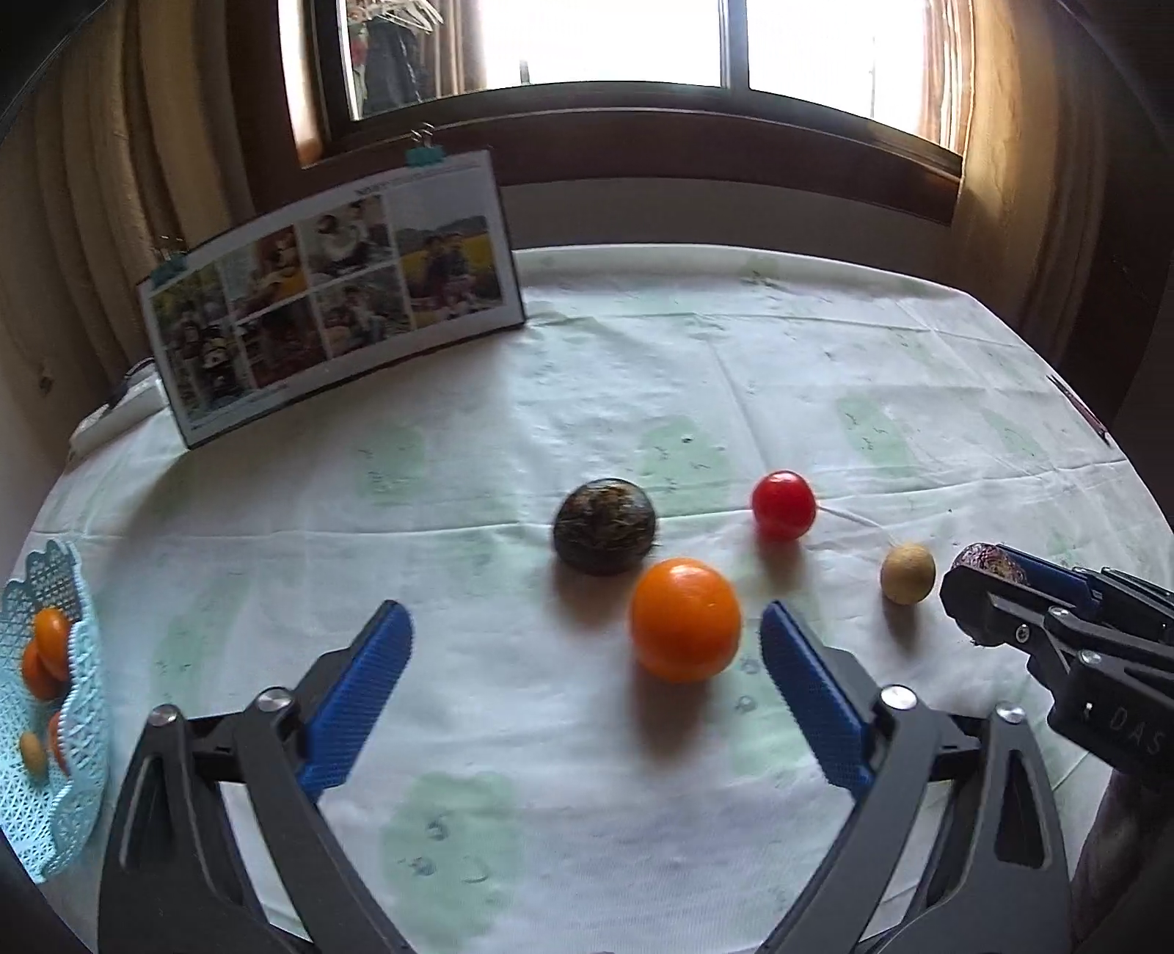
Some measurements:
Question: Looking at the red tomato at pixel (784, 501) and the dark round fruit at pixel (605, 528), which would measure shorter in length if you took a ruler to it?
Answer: red tomato

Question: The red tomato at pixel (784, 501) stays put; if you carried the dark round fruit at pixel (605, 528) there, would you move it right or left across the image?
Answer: right

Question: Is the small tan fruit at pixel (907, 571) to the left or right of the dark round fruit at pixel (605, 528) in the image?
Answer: right

